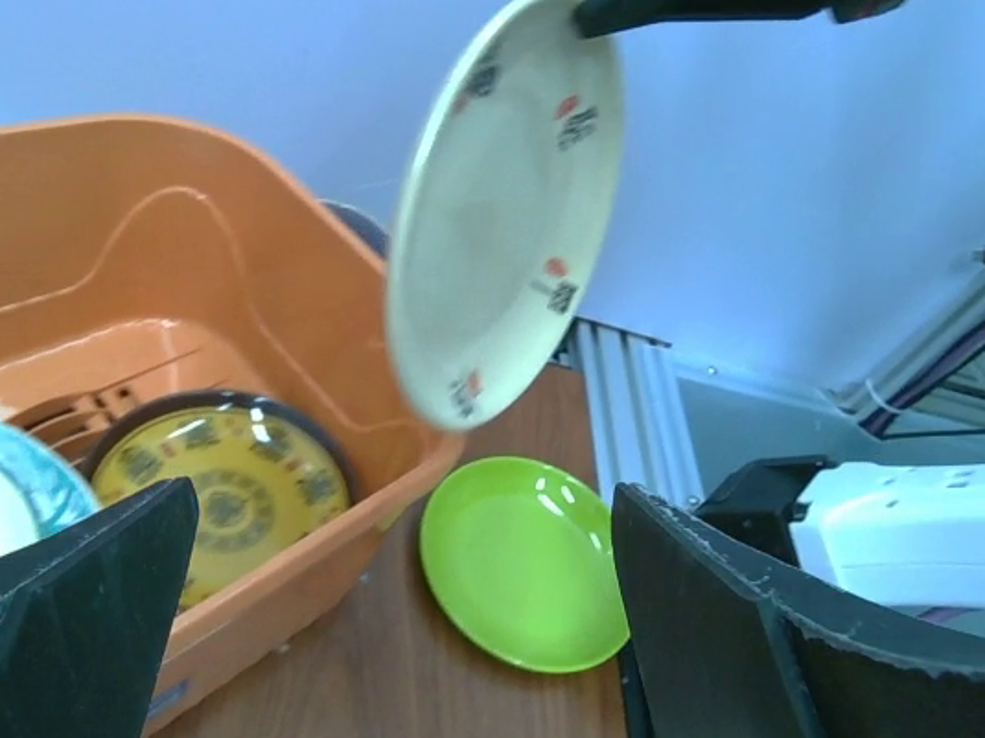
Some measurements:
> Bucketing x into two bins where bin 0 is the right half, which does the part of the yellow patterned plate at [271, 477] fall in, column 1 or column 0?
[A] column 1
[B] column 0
[A]
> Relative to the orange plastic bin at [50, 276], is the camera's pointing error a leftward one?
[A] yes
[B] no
[B]
